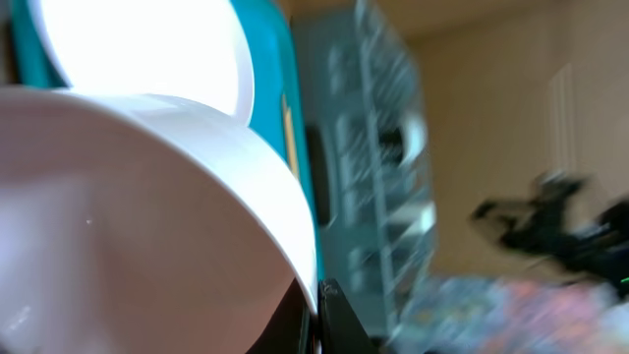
the white plate at x=138, y=49–the point at x=114, y=291 distance	7.1 inches
nearer item, the white plate at x=138, y=49 vs the point at x=114, y=291	The point at x=114, y=291
estimated depth of the point at x=500, y=96	36.3 inches
camera range to the point at x=372, y=222	17.5 inches
the point at x=363, y=287 distance from viewpoint	18.0 inches
distance from camera to the point at x=309, y=113	18.6 inches
